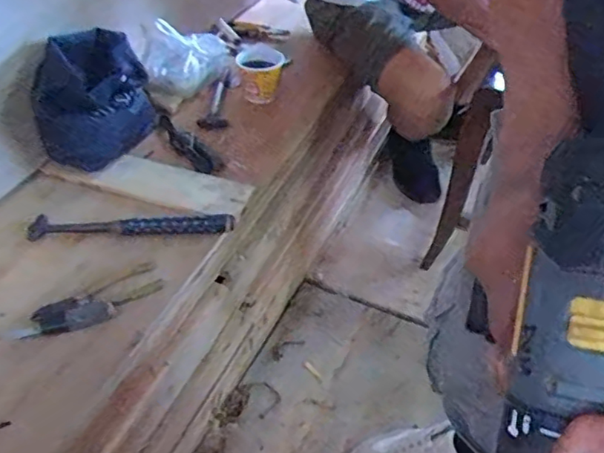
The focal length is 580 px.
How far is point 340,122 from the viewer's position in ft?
4.211

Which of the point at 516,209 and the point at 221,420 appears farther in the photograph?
the point at 221,420

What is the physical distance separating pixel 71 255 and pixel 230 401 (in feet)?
1.195

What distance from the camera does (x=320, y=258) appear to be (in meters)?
1.266

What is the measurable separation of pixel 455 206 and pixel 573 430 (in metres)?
0.943

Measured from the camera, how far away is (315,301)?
1192 millimetres

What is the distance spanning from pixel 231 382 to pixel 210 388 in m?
0.080

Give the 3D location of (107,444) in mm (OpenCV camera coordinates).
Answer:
(-233, 261, 698)

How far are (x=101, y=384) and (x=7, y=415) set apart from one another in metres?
0.103

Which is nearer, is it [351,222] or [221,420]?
[221,420]

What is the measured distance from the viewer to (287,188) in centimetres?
110.1

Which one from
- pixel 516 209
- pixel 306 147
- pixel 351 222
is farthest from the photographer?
pixel 351 222

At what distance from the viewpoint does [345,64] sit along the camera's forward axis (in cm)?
125.5

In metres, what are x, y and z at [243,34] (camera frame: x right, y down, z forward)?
(-0.145, -0.478, 1.451)

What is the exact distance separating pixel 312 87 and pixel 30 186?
0.585 meters

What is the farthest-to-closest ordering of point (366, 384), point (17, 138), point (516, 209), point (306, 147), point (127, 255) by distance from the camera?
point (306, 147) → point (366, 384) → point (17, 138) → point (127, 255) → point (516, 209)

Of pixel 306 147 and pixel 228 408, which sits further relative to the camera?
pixel 306 147

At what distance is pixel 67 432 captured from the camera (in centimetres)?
65.9

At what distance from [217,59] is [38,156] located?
17.87 inches

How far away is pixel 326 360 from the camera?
3.580ft

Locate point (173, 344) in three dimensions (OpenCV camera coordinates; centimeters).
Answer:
(-17.9, 16.4, 80.9)

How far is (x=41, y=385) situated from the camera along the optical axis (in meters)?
0.690

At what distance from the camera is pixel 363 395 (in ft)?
3.412
